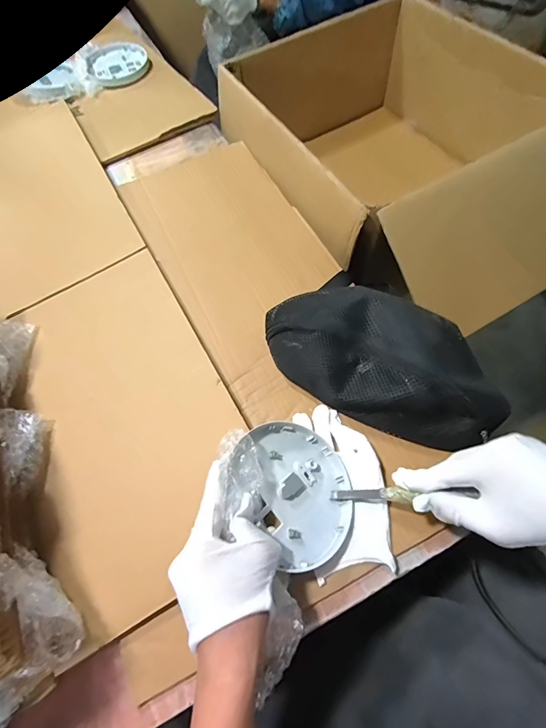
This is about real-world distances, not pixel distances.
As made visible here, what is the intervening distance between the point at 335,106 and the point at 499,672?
1.073 metres

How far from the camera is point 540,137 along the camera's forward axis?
56.8 cm

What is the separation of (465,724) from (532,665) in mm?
88

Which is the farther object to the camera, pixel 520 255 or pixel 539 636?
pixel 520 255

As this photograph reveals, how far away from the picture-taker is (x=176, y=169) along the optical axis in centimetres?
64.4

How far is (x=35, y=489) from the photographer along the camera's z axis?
39.4cm

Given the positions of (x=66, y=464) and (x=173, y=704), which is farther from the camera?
(x=66, y=464)

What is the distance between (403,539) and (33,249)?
62.9 cm

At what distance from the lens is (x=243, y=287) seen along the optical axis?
1.738 ft

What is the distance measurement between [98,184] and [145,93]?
1.044 ft

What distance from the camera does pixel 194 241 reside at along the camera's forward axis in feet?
1.883

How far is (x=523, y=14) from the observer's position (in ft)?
3.859

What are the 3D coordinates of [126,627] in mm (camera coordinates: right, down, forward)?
(-138, 248, 348)

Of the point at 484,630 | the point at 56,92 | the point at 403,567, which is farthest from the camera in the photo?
the point at 56,92

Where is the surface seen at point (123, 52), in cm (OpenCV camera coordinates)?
(-32.5, -67.8, 80.2)

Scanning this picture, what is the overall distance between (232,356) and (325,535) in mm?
235

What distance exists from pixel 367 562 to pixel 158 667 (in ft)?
0.685

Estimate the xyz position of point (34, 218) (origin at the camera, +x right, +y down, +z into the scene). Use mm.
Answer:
(-372, -227, 575)

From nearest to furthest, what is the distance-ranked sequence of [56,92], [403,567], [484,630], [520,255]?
[403,567], [484,630], [520,255], [56,92]

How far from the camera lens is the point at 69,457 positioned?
16.31 inches

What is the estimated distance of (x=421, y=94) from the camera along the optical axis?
0.806m

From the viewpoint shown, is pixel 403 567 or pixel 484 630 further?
pixel 484 630

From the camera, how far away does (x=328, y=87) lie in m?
0.864
